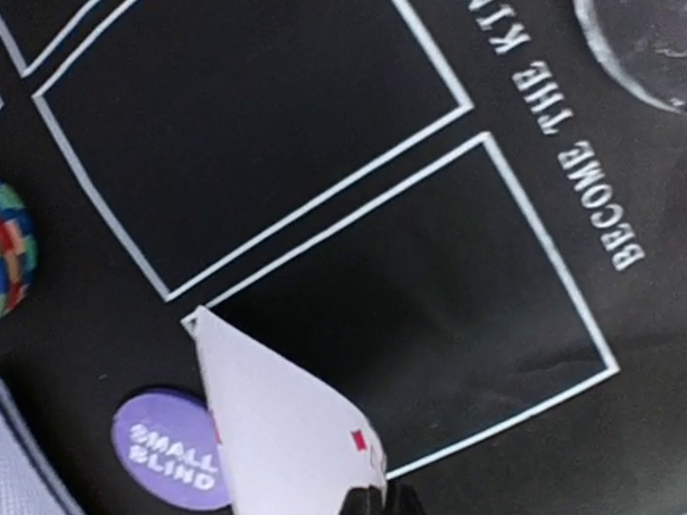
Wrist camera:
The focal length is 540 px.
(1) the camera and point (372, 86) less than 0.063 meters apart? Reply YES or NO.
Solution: NO
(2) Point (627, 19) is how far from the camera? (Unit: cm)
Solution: 10.2 centimeters
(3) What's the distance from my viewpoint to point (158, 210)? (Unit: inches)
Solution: 5.4 inches
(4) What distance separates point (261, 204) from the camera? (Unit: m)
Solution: 0.133 meters
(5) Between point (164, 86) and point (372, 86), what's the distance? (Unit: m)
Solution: 0.052 meters
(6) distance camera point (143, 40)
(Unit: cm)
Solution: 12.3 centimeters
